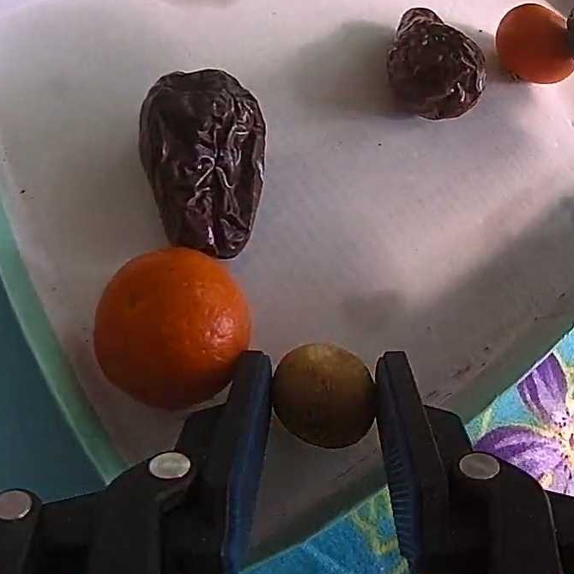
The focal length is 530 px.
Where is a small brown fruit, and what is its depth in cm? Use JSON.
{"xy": [322, 394], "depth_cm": 10.9}
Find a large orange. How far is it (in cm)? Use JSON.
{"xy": [172, 325], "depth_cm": 11.0}
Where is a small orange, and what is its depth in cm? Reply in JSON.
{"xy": [534, 42], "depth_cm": 18.4}
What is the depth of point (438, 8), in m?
0.224
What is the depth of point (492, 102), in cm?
20.0
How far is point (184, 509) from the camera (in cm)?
7.1
